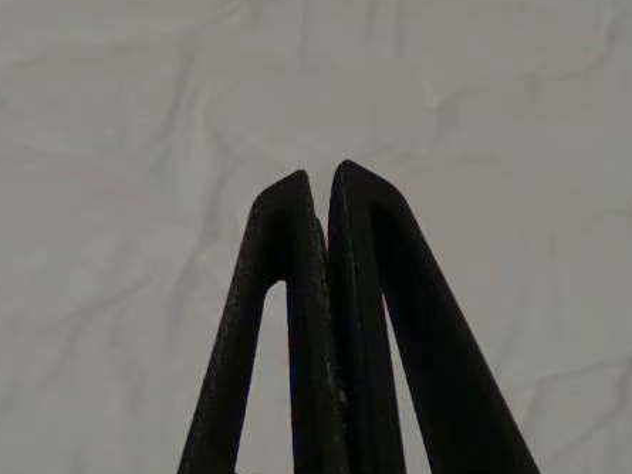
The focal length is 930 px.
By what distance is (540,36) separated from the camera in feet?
2.418

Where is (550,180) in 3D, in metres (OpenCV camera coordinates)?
(0.141, -0.034, 0.587)

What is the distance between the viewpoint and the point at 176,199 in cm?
52.9

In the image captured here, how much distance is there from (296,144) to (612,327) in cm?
21.5

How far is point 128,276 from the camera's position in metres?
0.478

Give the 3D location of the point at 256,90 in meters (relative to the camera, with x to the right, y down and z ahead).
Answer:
(-0.043, -0.099, 0.629)

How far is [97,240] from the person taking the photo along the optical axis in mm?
495

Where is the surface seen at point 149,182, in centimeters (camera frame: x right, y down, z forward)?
(-9.9, -3.1, 53.8)

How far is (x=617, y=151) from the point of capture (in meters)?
0.623

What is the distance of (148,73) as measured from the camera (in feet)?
2.072

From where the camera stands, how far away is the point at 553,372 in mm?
466

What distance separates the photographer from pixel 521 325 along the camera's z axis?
0.489 m

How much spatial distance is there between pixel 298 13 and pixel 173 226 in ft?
0.901

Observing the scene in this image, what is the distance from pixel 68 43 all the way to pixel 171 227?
8.56 inches

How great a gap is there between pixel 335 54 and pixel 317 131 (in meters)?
0.105

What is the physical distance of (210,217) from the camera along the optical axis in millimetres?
519
